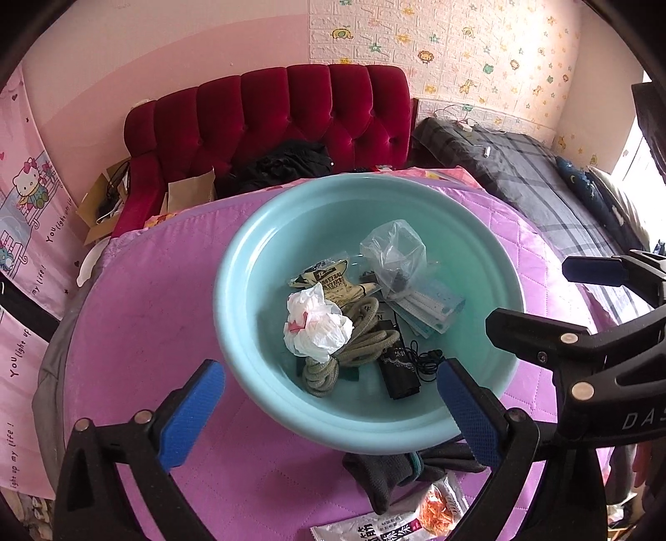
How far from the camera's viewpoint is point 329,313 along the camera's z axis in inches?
8.02

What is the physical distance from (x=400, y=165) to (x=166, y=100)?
1.11 metres

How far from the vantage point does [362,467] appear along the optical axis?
0.544 ft

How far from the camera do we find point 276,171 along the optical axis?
31.84 inches

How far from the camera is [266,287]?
0.25 m

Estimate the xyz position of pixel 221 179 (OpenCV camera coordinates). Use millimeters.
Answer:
(-412, -420, 864)

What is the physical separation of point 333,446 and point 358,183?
25.5 centimetres

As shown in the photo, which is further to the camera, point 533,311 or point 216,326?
point 533,311

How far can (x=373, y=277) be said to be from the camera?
0.924 ft

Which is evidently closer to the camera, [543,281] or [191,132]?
[543,281]

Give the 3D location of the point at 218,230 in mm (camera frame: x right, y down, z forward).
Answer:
(-165, -87, 352)

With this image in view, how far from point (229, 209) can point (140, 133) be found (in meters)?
0.83

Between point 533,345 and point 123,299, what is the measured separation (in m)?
0.42

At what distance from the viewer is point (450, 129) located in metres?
1.01

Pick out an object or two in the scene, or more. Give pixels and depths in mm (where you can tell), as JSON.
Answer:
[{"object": "clear plastic bag", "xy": [393, 258]}, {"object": "snack packet", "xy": [400, 516]}, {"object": "crumpled white plastic bag", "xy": [316, 329], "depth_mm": 193}, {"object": "teal basin", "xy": [258, 250], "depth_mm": 236}, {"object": "coiled rope", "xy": [354, 350]}]

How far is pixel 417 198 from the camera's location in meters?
0.27

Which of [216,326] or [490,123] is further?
[490,123]

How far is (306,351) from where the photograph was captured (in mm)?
197
